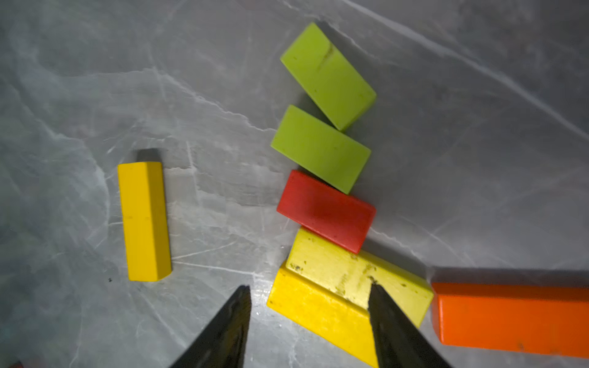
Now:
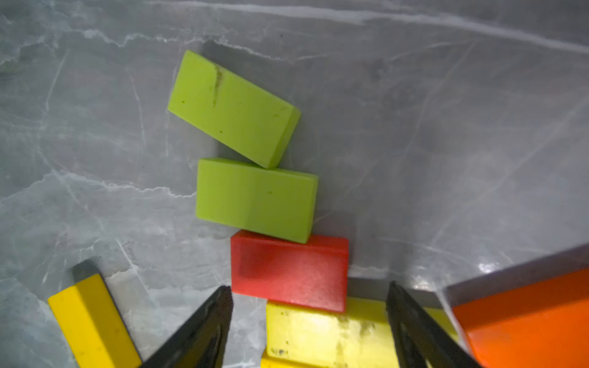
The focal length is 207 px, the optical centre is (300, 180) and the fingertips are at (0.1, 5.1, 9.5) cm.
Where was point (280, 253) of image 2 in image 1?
[325, 195]
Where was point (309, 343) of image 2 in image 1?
[321, 267]
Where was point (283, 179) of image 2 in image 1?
[349, 143]
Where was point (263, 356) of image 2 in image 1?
[281, 267]
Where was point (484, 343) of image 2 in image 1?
[449, 308]
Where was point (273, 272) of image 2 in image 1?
[314, 207]
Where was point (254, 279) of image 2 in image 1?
[298, 206]
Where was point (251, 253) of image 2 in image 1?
[304, 187]
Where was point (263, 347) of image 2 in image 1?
[279, 263]
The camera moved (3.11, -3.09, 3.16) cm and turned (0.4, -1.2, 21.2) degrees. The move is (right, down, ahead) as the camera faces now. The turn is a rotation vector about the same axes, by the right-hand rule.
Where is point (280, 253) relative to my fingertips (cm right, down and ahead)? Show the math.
Match in image 1: (325, 195)
Lens distortion: small
With the camera's turn undone = (325, 195) rotated by (-0.4, 1.2, -21.2) degrees = (333, 186)
Disparity in y = 186 - 253 = -67 px
Pixels from centre = 186 - 180 = 6 px
Depth = (focal length * move down - pixels from centre * move ahead) / disparity = (207 * (-3.09) - 6 * 3.16) / (-67) = (-639.63 - 18.96) / (-67) = -658.59 / (-67) = 9.8 cm
Right of the camera ~ -1.0 cm
Down from the camera ~ 3.3 cm
Offset = (right, down, depth) - fingertips = (-1.0, 3.3, 9.8) - (0.1, 5.1, 9.5) = (-1.1, -1.8, 0.3) cm
Would closing now pinch that exact spot? maybe
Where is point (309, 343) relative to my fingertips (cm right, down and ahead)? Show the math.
Match in image 1: (321, 267)
Lens distortion: small
With the camera's turn undone = (321, 267) rotated by (-0.4, 1.2, -21.2) degrees = (356, 255)
Disparity in y = 255 - 343 = -88 px
Pixels from centre = 255 - 180 = 75 px
Depth = (focal length * move down - pixels from centre * move ahead) / disparity = (207 * (-3.09) - 75 * 3.16) / (-88) = (-639.63 - 237) / (-88) = -876.63 / (-88) = 10.0 cm
Right of the camera ~ 0.4 cm
Down from the camera ~ 7.3 cm
Offset = (right, down, depth) - fingertips = (0.4, 7.3, 10.0) - (0.1, 5.1, 9.5) = (0.3, 2.2, 0.5) cm
Would closing now pinch that exact spot? no
